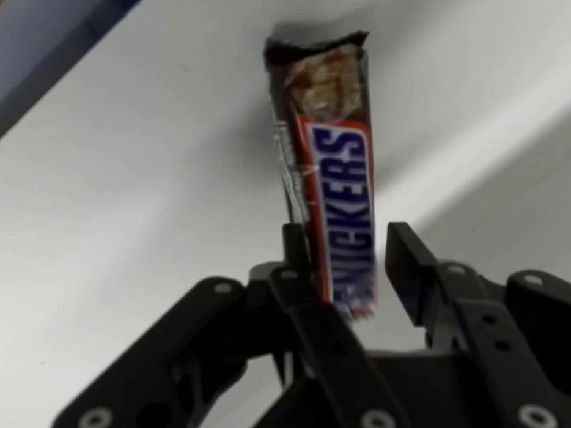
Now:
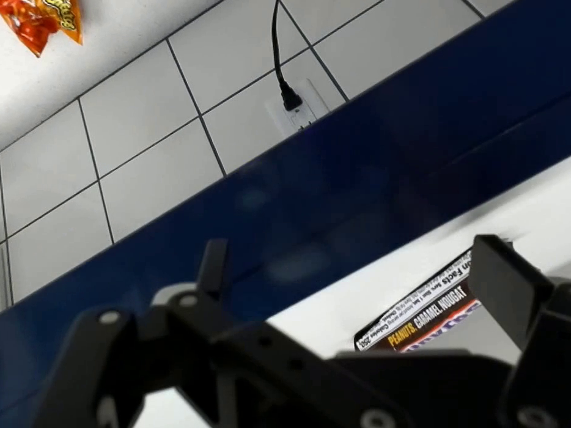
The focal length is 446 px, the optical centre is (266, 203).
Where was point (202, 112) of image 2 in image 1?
hidden
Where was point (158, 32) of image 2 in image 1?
hidden
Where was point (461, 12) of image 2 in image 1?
out of view
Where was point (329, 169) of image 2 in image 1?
out of view
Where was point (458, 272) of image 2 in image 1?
hidden
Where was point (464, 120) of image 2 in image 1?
out of view
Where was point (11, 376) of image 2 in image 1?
out of view
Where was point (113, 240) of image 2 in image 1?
hidden
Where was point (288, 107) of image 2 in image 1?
hidden
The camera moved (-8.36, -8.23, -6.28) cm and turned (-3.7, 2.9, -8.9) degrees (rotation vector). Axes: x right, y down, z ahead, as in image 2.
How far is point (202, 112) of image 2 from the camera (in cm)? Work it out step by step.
Same point in image 1: hidden, so can't triangulate
Depth by eye ≈ 71.1 cm
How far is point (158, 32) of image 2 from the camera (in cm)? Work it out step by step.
Same point in image 1: hidden, so can't triangulate
Depth by eye ≈ 79.6 cm
